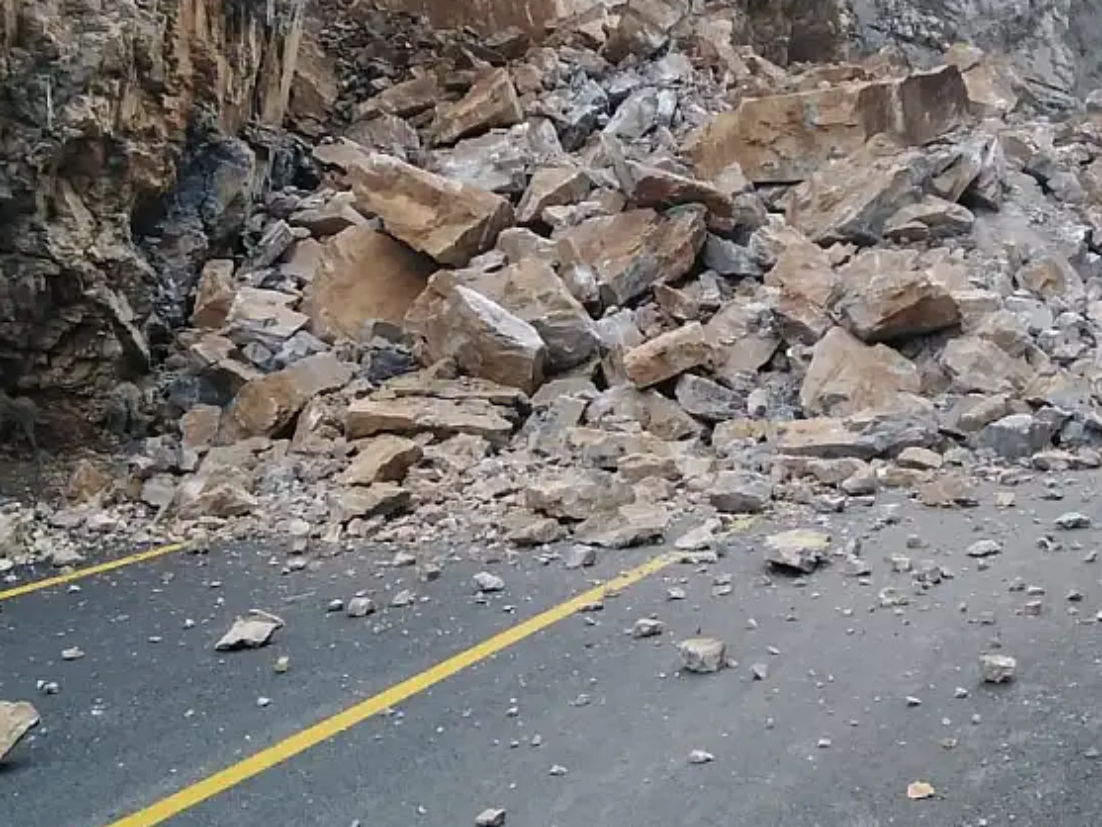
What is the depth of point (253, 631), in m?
5.426
